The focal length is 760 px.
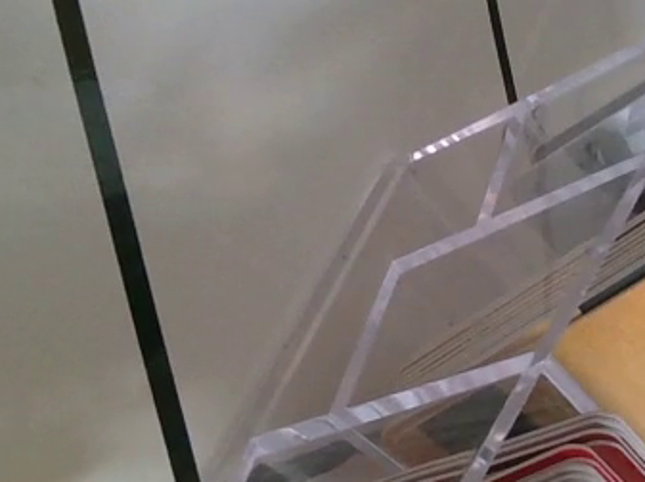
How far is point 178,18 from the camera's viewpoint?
12.4cm

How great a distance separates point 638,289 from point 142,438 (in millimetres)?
76

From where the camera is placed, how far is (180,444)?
0.383 feet

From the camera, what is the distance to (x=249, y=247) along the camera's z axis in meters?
0.128

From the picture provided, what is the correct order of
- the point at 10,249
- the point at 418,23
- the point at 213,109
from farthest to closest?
the point at 418,23 → the point at 213,109 → the point at 10,249

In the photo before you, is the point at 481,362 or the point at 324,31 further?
the point at 324,31

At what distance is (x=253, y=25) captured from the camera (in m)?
0.133

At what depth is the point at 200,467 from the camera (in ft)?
0.387

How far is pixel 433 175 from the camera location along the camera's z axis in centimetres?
15.6

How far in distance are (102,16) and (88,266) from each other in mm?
37

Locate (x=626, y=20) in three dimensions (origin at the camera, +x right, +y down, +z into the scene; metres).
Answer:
(0.087, -0.063, 0.211)

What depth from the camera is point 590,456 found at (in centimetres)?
10.4

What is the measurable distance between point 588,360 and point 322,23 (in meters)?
0.077

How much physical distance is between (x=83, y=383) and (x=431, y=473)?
2.00 inches

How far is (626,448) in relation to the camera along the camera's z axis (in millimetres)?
104

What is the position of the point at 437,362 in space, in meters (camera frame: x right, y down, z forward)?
(0.019, 0.020, 0.124)

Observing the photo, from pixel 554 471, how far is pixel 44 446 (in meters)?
0.070

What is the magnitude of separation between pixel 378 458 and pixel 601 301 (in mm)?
42

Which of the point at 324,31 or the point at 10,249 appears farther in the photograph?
the point at 324,31

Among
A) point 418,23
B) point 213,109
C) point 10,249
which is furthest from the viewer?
point 418,23

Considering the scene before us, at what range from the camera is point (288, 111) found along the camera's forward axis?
0.445 ft

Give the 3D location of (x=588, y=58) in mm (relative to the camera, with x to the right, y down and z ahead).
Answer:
(71, -49, 197)

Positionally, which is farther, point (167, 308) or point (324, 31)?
point (324, 31)
